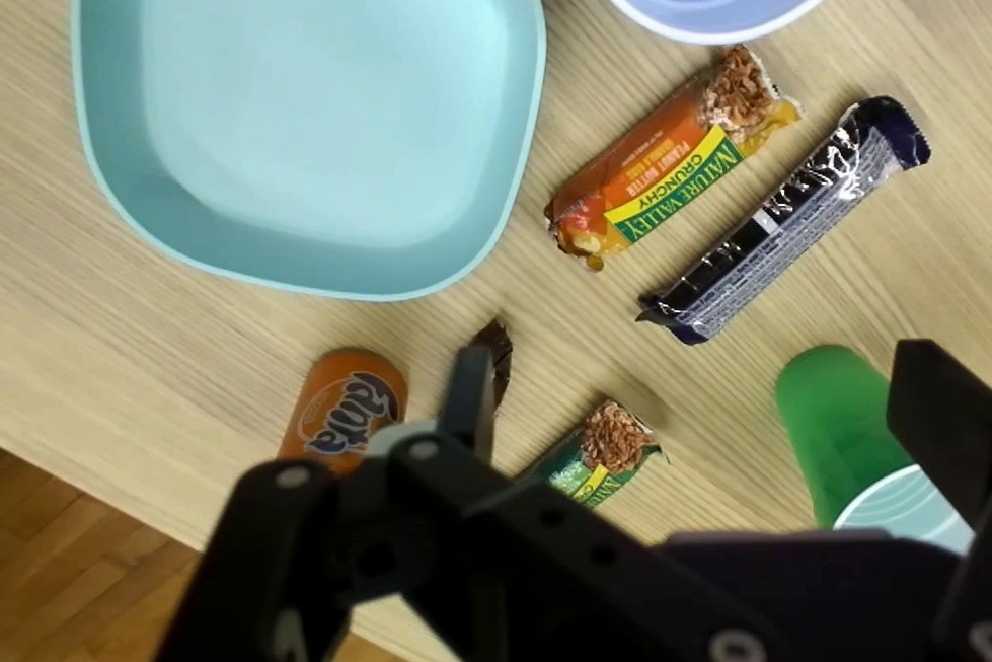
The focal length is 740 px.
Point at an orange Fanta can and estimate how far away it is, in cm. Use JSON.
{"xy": [344, 415], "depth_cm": 35.9}
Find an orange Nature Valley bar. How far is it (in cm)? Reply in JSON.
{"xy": [663, 171], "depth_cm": 34.2}
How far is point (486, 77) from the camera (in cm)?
34.1
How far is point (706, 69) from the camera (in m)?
0.347
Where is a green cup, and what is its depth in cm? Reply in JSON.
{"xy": [826, 410], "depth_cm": 38.8}
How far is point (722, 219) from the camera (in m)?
0.383
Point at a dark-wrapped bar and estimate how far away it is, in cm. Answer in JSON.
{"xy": [789, 227], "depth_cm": 36.7}
